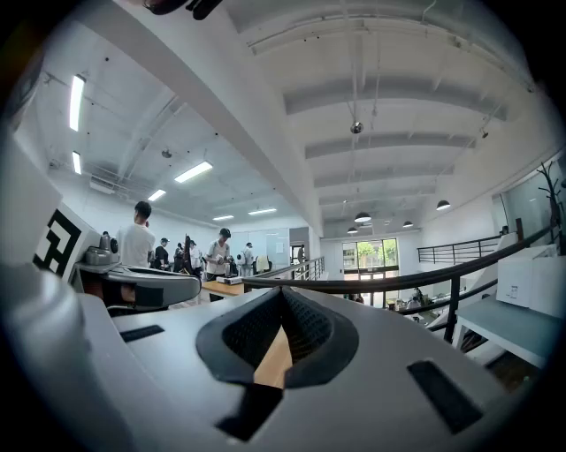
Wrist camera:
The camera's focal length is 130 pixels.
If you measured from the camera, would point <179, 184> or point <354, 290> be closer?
Point <354, 290> is nearer.
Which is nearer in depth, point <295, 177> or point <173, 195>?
Point <295, 177>, it seems.
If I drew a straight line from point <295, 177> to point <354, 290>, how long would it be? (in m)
The distance is about 2.04 metres.
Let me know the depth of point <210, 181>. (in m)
The depth is 4.12 metres.
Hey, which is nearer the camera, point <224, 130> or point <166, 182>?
It looks like point <224, 130> is nearer.
